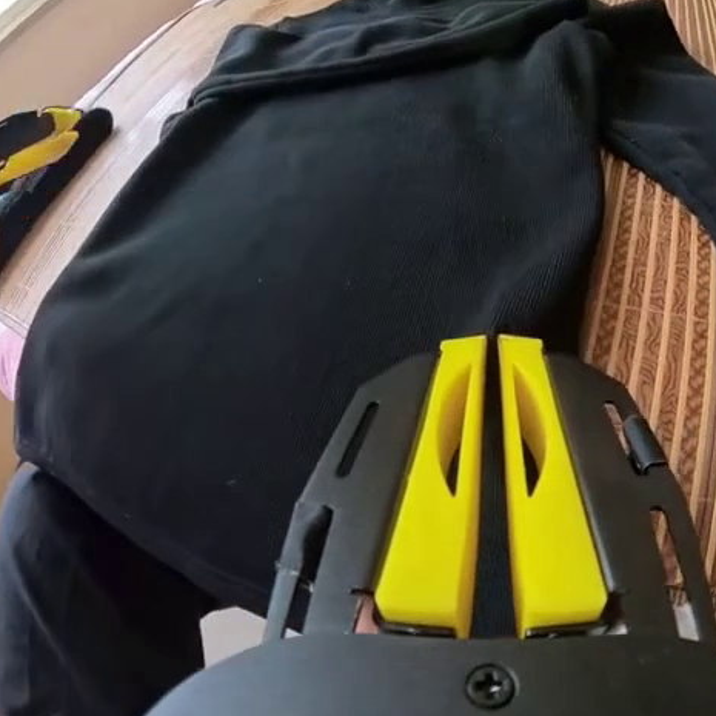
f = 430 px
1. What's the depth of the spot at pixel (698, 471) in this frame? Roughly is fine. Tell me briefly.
17 centimetres.
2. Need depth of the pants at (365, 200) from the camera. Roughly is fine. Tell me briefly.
31 centimetres.
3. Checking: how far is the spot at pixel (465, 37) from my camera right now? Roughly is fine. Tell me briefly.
Close to 35 centimetres.
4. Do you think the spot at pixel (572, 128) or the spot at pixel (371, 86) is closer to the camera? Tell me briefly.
Closer: the spot at pixel (572, 128)
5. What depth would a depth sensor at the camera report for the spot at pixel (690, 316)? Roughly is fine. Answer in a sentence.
It's roughly 20 centimetres from the lens.
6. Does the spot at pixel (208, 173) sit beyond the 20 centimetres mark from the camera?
Yes.
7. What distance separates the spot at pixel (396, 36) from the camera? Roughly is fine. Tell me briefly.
41 centimetres from the camera.
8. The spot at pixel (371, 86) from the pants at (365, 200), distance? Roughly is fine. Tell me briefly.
Looks like 17 centimetres.
